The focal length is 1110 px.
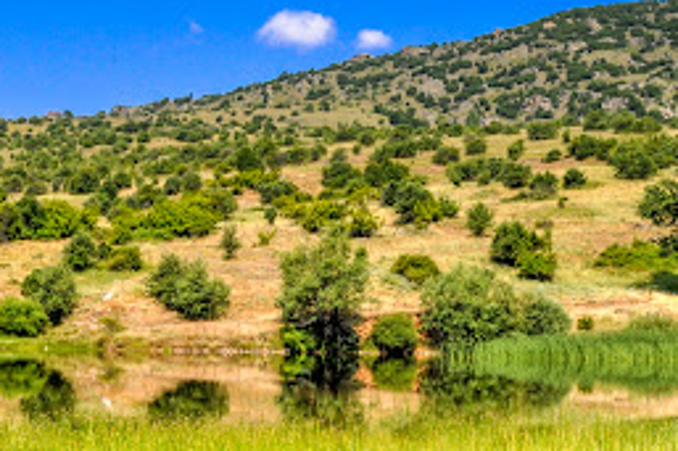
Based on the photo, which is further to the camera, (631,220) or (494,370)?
(631,220)

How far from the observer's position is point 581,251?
66.9 metres

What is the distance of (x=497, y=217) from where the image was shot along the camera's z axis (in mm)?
74775

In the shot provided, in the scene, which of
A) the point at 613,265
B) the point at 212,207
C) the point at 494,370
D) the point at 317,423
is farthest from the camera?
the point at 212,207

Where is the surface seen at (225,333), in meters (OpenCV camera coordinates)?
(-5.34, 5.10, 51.81)

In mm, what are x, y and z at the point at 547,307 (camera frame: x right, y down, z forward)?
(9305, 3767, 52260)

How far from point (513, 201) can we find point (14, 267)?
35887 mm

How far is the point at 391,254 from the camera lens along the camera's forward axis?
6406cm

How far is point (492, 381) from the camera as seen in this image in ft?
131

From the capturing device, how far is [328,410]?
92.4ft

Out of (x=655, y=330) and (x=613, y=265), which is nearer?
(x=655, y=330)

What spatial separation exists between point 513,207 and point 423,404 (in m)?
49.5

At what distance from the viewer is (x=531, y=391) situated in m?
35.3

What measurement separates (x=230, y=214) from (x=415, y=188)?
502 inches

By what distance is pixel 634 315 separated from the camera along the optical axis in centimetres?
5441

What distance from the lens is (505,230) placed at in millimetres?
64126

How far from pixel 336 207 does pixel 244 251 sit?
483 inches

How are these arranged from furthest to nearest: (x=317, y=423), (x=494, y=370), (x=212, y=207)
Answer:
(x=212, y=207) → (x=494, y=370) → (x=317, y=423)

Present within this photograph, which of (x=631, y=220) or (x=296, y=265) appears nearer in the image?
(x=296, y=265)

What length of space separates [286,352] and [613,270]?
22564 millimetres

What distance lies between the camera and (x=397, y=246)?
66.2 m

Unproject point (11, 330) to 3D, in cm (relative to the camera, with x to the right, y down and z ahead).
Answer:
(-1564, 506, 5150)

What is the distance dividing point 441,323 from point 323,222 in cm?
2235
